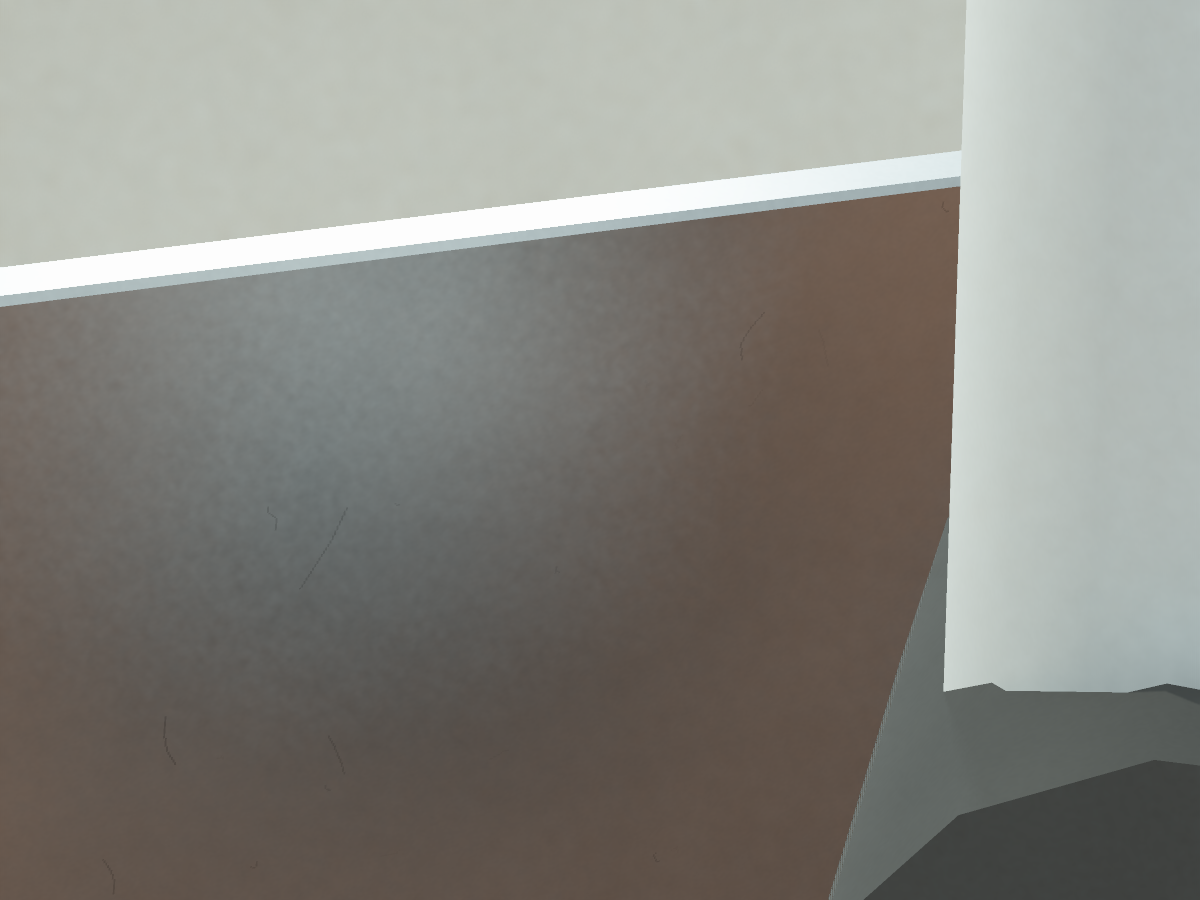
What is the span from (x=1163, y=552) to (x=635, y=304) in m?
0.152

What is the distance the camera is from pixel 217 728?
545 millimetres

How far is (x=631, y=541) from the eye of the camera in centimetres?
55.4

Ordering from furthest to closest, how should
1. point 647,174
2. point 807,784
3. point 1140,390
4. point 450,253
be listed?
point 647,174
point 807,784
point 450,253
point 1140,390

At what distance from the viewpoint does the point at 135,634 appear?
52.8 centimetres

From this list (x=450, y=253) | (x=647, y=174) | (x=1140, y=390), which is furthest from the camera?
(x=647, y=174)

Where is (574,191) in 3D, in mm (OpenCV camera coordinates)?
(-8, -84, 1255)

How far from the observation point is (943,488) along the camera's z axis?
572 mm

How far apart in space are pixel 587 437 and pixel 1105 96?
0.577 ft

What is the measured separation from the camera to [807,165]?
129.0 centimetres

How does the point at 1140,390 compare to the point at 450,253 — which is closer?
the point at 1140,390

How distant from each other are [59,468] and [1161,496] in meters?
0.175

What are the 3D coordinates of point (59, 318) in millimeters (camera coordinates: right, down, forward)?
(-69, -17, 491)

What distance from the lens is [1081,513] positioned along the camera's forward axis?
0.392 metres

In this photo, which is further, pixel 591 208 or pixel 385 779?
pixel 385 779

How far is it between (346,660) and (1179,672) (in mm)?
182

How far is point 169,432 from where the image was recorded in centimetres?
50.9

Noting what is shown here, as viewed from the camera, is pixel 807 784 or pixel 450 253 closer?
pixel 450 253

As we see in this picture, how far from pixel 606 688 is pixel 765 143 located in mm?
724

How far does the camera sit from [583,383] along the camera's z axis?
532 mm

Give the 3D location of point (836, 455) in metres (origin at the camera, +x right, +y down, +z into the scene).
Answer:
(0.034, 0.001, 0.559)

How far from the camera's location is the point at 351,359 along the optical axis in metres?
0.513

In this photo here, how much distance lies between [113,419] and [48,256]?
0.692 m
